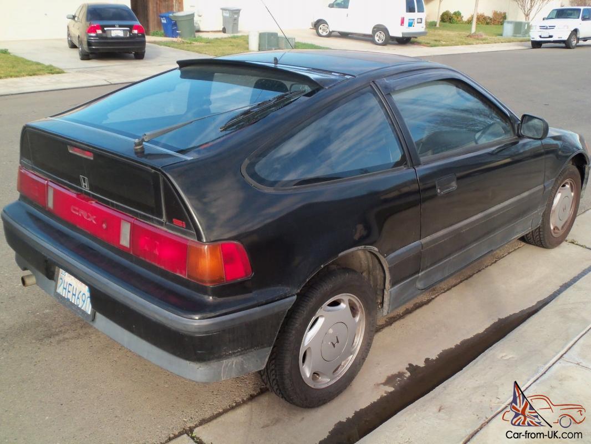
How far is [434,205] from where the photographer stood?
3.43 metres

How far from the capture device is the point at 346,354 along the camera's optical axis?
125 inches

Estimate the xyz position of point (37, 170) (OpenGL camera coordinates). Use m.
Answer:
(-1.40, 0.28, -3.31)

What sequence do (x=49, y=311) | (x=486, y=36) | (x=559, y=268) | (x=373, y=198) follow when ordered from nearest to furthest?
(x=373, y=198), (x=49, y=311), (x=559, y=268), (x=486, y=36)

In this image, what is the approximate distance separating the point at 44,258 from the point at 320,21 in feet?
82.2

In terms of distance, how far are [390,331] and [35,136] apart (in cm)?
239

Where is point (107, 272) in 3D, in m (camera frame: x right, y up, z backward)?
(-0.86, -0.23, -2.79)

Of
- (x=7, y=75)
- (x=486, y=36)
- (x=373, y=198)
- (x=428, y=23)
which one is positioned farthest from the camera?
(x=428, y=23)

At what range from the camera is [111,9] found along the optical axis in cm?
1725

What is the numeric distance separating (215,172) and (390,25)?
23759 mm

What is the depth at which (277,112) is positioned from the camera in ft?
9.64

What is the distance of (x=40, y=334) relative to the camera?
3.60 meters

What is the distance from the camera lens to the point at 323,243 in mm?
2818

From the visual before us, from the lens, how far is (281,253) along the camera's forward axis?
2.67 m

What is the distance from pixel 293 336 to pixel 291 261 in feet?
1.16

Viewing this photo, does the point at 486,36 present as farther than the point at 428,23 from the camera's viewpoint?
No

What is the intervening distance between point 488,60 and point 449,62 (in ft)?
7.53

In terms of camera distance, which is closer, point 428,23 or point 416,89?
point 416,89

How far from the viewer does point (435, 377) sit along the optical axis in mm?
3469

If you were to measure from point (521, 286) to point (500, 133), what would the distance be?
121cm

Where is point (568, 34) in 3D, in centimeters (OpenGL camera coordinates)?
(1225, 840, -2731)

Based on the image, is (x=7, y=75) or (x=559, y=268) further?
(x=7, y=75)

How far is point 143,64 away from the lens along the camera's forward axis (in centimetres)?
1684
